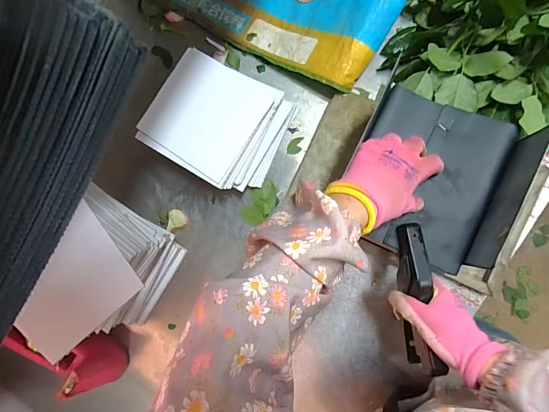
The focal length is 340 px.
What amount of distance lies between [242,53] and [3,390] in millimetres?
748

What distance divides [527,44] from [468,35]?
74 mm

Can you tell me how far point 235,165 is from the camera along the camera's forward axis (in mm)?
525

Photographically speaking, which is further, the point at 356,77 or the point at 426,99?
the point at 356,77

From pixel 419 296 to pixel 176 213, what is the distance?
414 mm

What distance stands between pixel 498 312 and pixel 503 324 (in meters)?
0.043

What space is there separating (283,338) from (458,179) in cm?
32.4

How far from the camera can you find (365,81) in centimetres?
58.1

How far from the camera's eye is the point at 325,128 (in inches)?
21.88

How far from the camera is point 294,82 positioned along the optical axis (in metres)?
0.592

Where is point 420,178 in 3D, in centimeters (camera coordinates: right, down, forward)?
(16.6, -3.1, 38.4)

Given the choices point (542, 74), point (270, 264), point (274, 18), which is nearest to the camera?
point (270, 264)

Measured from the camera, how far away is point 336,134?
55.0 cm

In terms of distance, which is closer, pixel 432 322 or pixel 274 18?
pixel 432 322

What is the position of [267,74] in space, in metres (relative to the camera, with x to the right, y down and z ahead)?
(-0.012, -0.233, 0.603)

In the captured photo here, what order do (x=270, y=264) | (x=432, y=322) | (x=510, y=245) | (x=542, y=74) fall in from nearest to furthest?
(x=270, y=264) → (x=432, y=322) → (x=542, y=74) → (x=510, y=245)

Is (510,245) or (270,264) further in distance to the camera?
(510,245)

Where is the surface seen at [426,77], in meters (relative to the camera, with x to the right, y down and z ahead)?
(0.206, -0.174, 0.458)

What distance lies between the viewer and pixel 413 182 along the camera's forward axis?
37.7 centimetres

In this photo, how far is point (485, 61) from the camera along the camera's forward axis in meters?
0.458

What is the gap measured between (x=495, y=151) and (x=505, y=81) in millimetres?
96

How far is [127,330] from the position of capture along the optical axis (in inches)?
23.23

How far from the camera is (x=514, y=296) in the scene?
1173 millimetres
